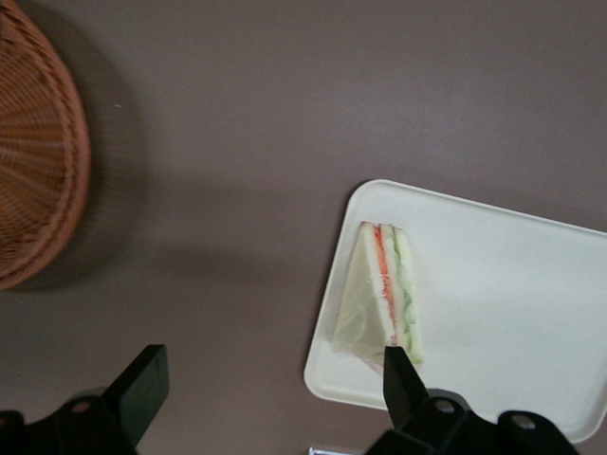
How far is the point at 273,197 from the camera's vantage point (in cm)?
38.8

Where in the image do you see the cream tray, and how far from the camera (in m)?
(504, 303), 0.422 m

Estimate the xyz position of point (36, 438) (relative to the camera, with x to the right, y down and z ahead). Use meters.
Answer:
(-0.072, 0.055, 0.098)

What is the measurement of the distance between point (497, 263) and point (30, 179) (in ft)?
1.64

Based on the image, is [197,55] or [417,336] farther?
[197,55]

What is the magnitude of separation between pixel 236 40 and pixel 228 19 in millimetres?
20

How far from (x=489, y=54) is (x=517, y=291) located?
258 mm

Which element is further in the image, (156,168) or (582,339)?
(582,339)

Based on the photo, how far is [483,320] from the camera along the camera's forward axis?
427mm

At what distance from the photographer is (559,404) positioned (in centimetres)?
45.5

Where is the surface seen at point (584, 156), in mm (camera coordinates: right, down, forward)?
(294, -80, 386)

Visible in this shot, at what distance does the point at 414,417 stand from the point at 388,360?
37 millimetres

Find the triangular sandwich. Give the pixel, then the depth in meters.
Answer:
[384, 300], 0.344 meters

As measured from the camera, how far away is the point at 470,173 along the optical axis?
38.7 cm

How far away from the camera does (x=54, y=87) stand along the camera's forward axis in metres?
0.30

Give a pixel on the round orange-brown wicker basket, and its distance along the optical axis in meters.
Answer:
[37, 160], 0.360 meters

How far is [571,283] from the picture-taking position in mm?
419

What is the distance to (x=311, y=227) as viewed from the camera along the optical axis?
15.60 inches

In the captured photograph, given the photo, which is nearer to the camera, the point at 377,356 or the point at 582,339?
the point at 377,356

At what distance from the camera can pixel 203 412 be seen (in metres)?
0.44
